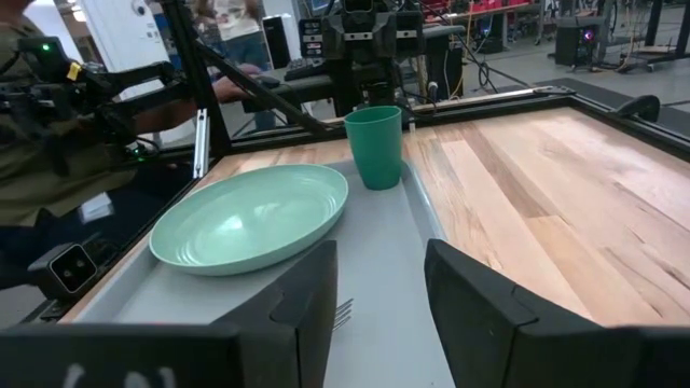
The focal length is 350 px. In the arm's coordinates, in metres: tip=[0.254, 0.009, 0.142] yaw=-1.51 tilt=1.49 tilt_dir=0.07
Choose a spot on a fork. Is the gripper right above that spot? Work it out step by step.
Fork: pixel (346, 308)
Spot straight below the gripper: below the image
Error right in the image ≈ -0.039 m
Error up in the image ≈ 0.143 m
Image right, in the arm's axes = (cos(yaw), sin(yaw)) = (cos(-1.51), sin(-1.51)) = (0.061, -0.998)
Image up, in the arm's axes = (-sin(yaw), cos(yaw)) = (0.998, 0.061)
Move = error right × image right + error up × image up = -0.039 × (0.061, -0.998) + 0.143 × (0.998, 0.061) = (0.140, 0.048) m
Goal = tip + move = (0.254, 0.009) + (0.140, 0.048) = (0.394, 0.057) m
Distance to move = √(0.140² + 0.048²) = 0.148 m
Lined up (within 0.02 m)? 0.148 ≥ 0.02, so no
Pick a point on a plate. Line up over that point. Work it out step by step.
Plate: pixel (257, 216)
Spot straight below the gripper: below the image
Error right in the image ≈ -0.167 m
Error up in the image ≈ 0.337 m
Image right, in the arm's axes = (cos(yaw), sin(yaw)) = (cos(-1.51), sin(-1.51)) = (0.061, -0.998)
Image up, in the arm's axes = (-sin(yaw), cos(yaw)) = (0.998, 0.061)
Move = error right × image right + error up × image up = -0.167 × (0.061, -0.998) + 0.337 × (0.998, 0.061) = (0.326, 0.187) m
Goal = tip + move = (0.254, 0.009) + (0.326, 0.187) = (0.580, 0.196) m
Distance to move = √(0.326² + 0.187²) = 0.376 m
Lined up to begin with (within 0.02 m)? 0.376 ≥ 0.02, so no
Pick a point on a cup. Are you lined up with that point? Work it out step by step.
Cup: pixel (372, 123)
Spot straight below the gripper: below the image
Error right in the image ≈ 0.010 m
Error up in the image ≈ 0.361 m
Image right, in the arm's axes = (cos(yaw), sin(yaw)) = (cos(-1.51), sin(-1.51)) = (0.061, -0.998)
Image up, in the arm's axes = (-sin(yaw), cos(yaw)) = (0.998, 0.061)
Move = error right × image right + error up × image up = 0.010 × (0.061, -0.998) + 0.361 × (0.998, 0.061) = (0.361, 0.012) m
Goal = tip + move = (0.254, 0.009) + (0.361, 0.012) = (0.615, 0.021) m
Distance to move = √(0.361² + 0.012²) = 0.361 m
Lined up (within 0.02 m)? 0.361 ≥ 0.02, so no
